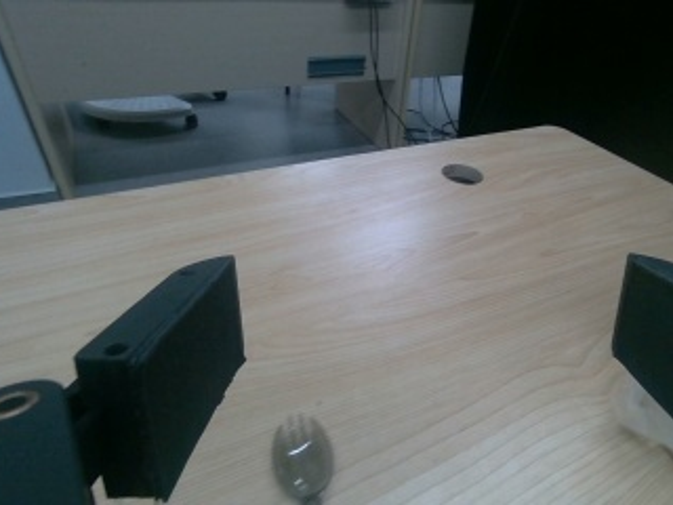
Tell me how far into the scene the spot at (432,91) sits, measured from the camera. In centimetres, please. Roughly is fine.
Depth: 181 centimetres.

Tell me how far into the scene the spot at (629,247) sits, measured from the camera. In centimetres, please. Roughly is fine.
Depth: 42 centimetres.

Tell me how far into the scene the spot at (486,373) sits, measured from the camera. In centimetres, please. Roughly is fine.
Depth: 30 centimetres.

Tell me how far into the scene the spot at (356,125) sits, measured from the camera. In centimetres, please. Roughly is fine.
Depth: 200 centimetres.

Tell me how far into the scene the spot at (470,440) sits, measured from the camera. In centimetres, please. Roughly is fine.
Depth: 26 centimetres.

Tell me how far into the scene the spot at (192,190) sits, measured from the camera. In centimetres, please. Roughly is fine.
Depth: 46 centimetres.

